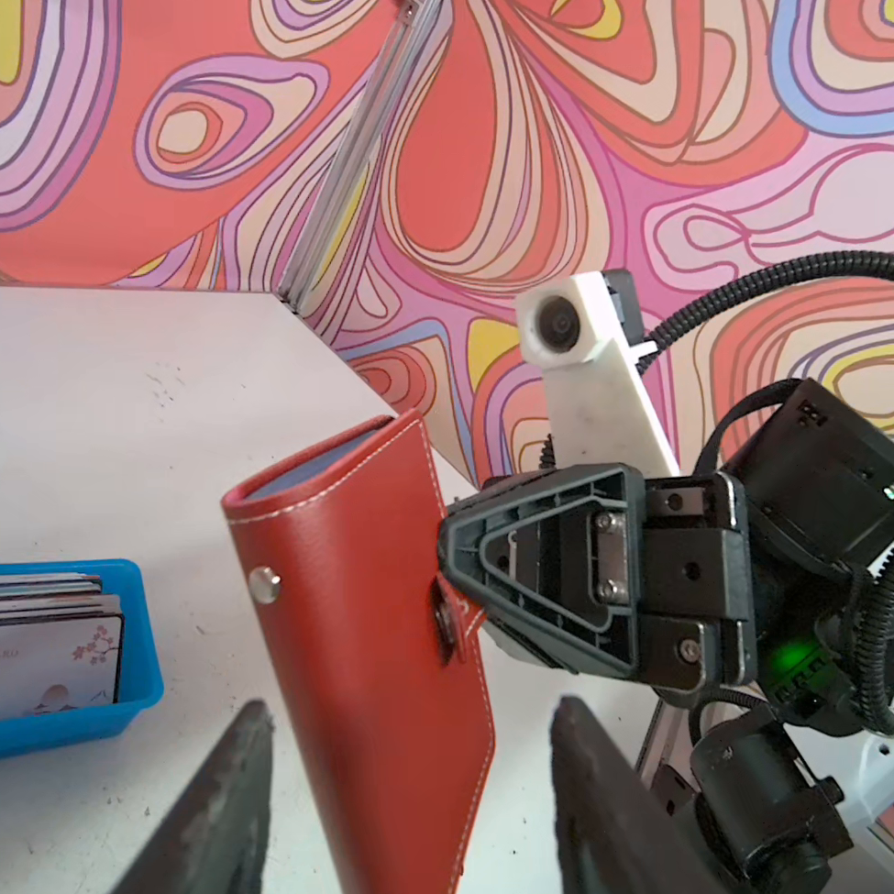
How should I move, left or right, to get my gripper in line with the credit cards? left
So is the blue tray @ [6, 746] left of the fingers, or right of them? left
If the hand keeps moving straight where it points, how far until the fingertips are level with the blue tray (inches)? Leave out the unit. 5.4
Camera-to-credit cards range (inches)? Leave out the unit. 12.3
